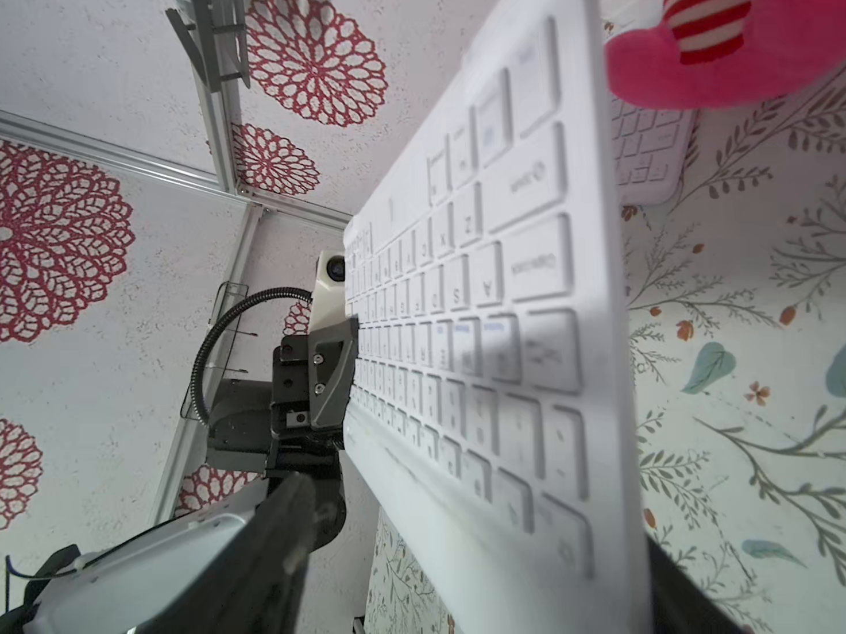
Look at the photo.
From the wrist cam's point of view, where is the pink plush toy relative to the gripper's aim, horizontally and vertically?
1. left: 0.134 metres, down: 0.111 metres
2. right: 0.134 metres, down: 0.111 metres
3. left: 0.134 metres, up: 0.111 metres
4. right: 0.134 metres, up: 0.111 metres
4.
